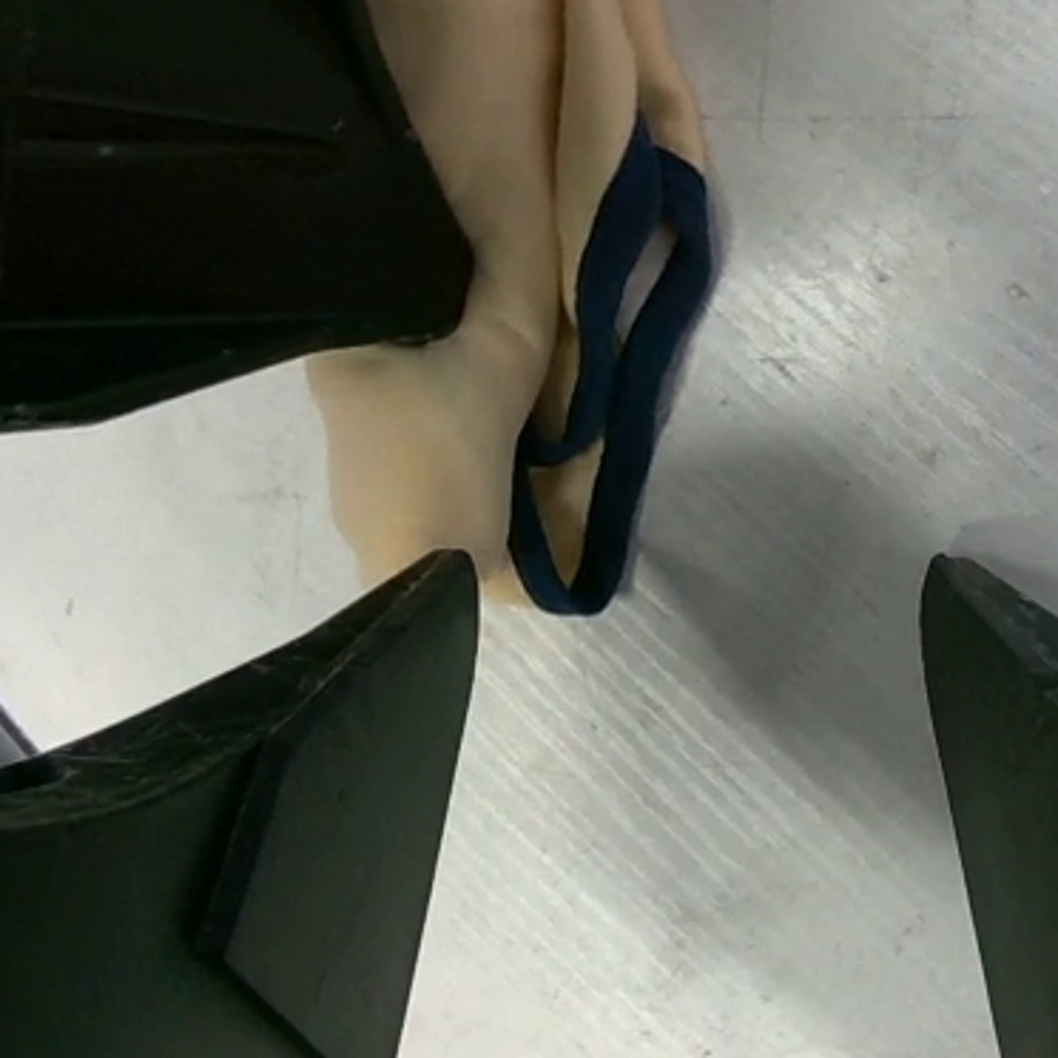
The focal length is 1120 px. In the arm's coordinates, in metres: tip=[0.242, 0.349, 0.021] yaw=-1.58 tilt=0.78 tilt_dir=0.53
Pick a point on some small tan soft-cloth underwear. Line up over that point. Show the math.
Small tan soft-cloth underwear: pixel (499, 442)
Going straight down, the gripper lands at: (732, 521)
Offset right in the picture ≈ -0.030 m
Offset up in the picture ≈ 0.012 m
Picture right, in the arm's axes = (cos(yaw), sin(yaw)) = (cos(-1.58), sin(-1.58)) = (-0.009, -1.000)
Picture up, in the arm's axes = (-sin(yaw), cos(yaw)) = (1.000, -0.009)
Move = offset right × picture right + offset up × picture up = -0.030 × (-0.009, -1.000) + 0.012 × (1.000, -0.009) = (0.012, 0.030) m
Target = tip + move = (0.242, 0.349) + (0.012, 0.030) = (0.254, 0.379) m
Distance to move = √(0.012² + 0.030²) = 0.032 m
Lined up already (within 0.02 m)? 0.032 ≥ 0.02, so no
